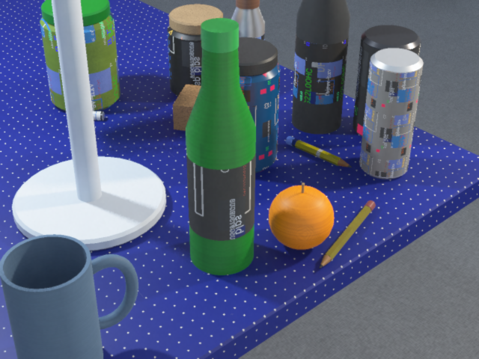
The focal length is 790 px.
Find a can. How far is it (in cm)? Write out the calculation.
Location: (390, 112)
Opposite edges: (380, 178), (398, 48)
Size in the image = sqrt((398 - 380)^2 + (178 - 48)^2) = 131 px
Real size ≈ 13.9 cm
Depth = focal length * real size / size in the image = 790 * 13.9 / 131 = 83.8 cm
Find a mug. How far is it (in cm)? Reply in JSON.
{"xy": [64, 306], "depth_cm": 56.5}
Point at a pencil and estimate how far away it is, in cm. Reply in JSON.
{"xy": [316, 152], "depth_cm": 89.0}
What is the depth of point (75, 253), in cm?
60.6
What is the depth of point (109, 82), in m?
0.97
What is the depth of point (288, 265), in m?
0.73
